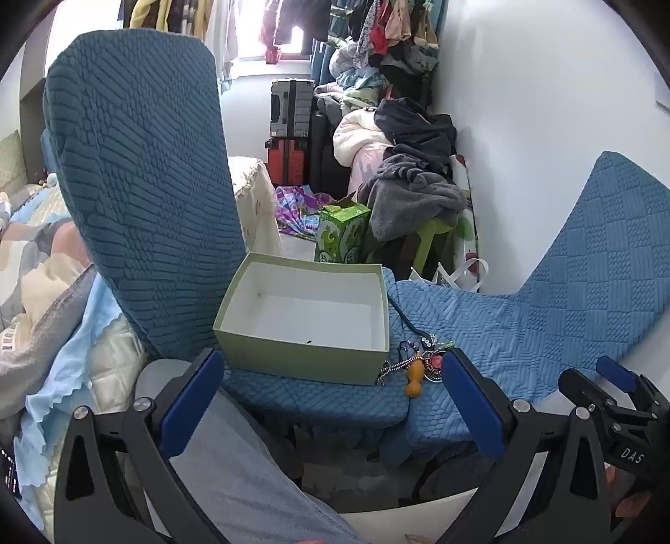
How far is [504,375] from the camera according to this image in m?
0.413

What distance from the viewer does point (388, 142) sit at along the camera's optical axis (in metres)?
1.004

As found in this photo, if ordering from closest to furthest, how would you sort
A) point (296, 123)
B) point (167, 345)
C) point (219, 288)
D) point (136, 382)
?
point (136, 382) < point (167, 345) < point (219, 288) < point (296, 123)

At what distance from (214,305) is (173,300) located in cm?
12.5

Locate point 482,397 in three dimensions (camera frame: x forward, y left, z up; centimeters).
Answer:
(7.2, -5.3, -4.3)

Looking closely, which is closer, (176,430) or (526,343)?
(176,430)

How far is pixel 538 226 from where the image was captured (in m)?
0.577

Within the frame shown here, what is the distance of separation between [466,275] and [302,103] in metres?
1.321

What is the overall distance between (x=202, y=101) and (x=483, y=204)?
0.995 m

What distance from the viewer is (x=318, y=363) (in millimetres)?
346

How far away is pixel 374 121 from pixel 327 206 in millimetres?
506

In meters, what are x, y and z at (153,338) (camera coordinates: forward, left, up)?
(0.274, 0.234, -0.082)

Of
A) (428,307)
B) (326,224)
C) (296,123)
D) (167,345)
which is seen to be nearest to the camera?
(167,345)

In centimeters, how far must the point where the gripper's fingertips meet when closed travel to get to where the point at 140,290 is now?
25.9

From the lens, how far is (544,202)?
0.542 metres

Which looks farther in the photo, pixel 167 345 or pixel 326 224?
pixel 326 224

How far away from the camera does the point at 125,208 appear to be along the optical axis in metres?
0.214

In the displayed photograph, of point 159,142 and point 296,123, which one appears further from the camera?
point 296,123

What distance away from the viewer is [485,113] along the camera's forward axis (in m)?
0.779

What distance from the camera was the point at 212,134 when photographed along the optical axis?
371mm

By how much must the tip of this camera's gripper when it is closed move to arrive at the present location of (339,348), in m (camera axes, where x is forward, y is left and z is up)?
(0.186, -0.010, -0.056)

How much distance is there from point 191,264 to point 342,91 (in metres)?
1.503

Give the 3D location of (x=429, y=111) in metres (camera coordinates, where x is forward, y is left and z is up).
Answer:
(1.271, -0.607, 1.022)

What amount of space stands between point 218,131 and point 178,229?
207 millimetres

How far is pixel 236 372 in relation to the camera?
380 millimetres

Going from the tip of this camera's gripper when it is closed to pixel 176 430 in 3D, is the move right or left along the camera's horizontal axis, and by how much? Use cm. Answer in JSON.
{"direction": "left", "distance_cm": 5.2}

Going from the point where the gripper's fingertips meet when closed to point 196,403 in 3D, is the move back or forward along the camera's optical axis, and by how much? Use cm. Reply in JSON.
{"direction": "back", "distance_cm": 5.0}
